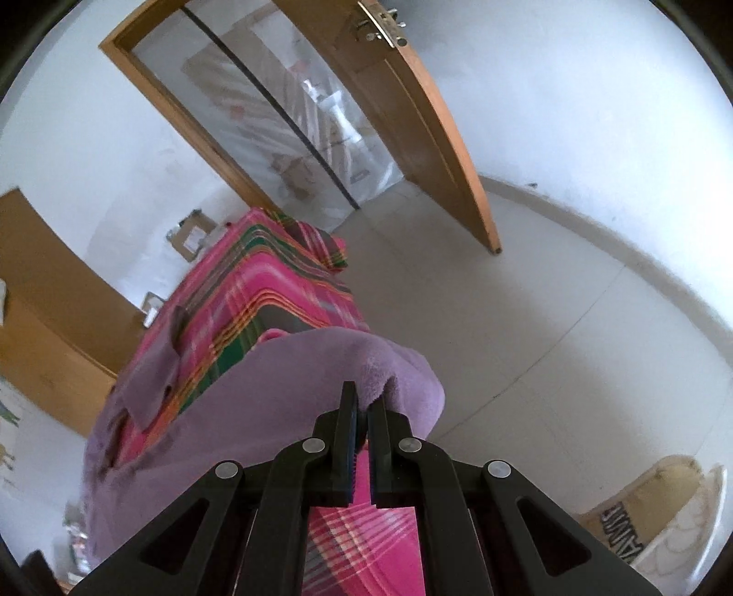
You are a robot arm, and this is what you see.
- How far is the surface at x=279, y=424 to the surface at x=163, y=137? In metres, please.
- 1.537 metres
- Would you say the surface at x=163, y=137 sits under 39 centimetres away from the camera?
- no
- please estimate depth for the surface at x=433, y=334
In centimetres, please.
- 99.3 centimetres
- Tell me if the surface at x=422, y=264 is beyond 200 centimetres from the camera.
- no
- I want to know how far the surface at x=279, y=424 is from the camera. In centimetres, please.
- 15.0 centimetres
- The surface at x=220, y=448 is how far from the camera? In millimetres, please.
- 161 millimetres
